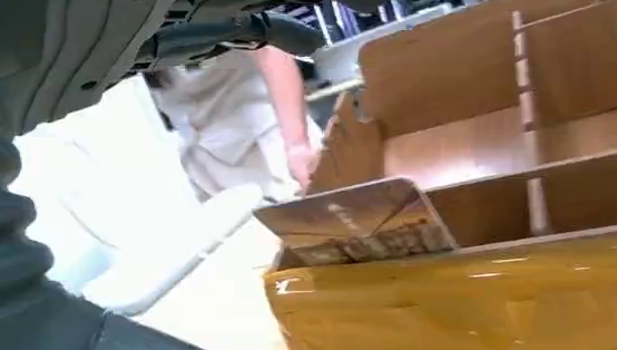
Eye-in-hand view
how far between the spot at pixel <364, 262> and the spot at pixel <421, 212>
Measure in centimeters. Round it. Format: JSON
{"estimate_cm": 3}
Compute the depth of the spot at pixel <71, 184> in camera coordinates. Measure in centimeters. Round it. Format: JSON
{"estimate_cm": 49}
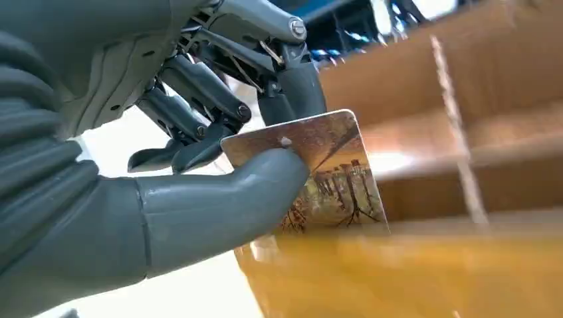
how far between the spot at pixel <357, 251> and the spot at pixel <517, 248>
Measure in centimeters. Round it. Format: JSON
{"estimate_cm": 5}
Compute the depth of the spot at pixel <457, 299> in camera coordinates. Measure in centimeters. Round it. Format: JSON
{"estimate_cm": 9}
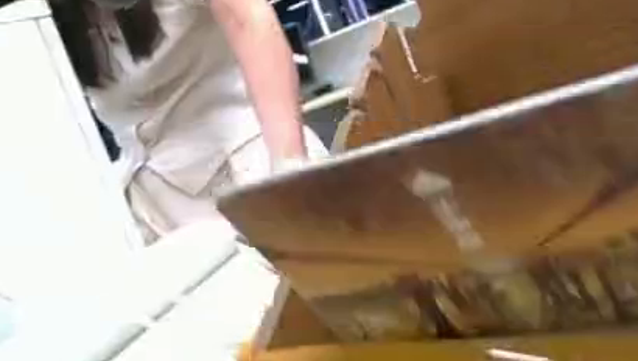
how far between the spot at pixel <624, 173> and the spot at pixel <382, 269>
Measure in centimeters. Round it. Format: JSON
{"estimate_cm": 3}
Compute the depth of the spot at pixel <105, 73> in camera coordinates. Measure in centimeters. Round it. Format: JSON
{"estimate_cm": 81}
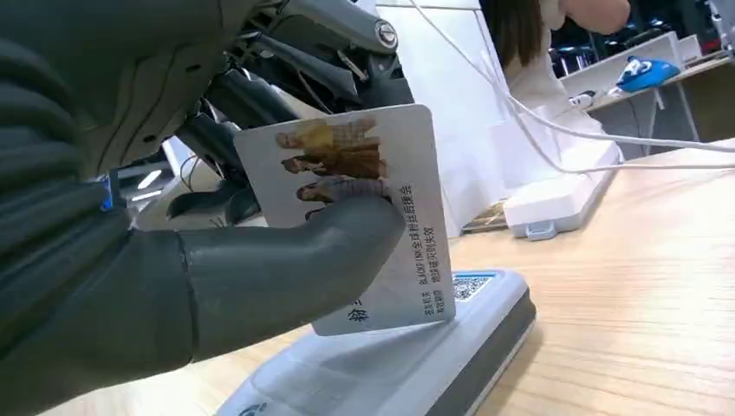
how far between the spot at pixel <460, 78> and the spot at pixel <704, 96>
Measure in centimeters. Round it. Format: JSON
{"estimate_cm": 220}
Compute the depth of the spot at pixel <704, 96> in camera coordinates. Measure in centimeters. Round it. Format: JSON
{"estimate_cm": 187}
